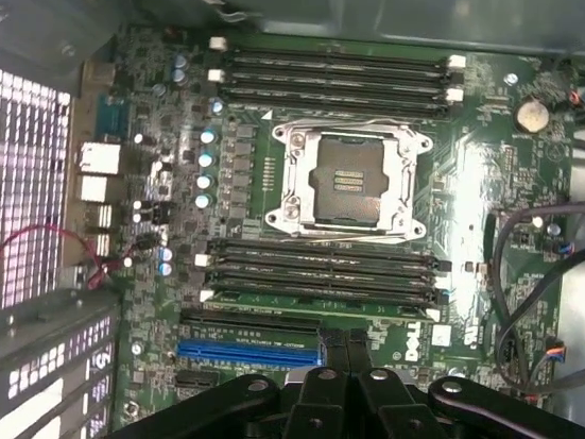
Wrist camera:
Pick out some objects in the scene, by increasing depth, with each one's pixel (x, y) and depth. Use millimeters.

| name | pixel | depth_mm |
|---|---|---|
| black PCIe slot | [188, 316] | 264 |
| blue PCIe slot | [203, 350] | 265 |
| black PCIe slot | [222, 245] | 267 |
| black PCIe slot | [398, 286] | 267 |
| green computer motherboard | [293, 188] | 268 |
| black PCIe slot | [370, 77] | 268 |
| black PCIe slot | [268, 260] | 269 |
| silver CPU socket | [342, 181] | 269 |
| black PCIe slot | [281, 81] | 270 |
| black PCIe slot | [230, 285] | 270 |
| black PCIe slot | [291, 100] | 270 |
| black RAM slot | [184, 378] | 270 |

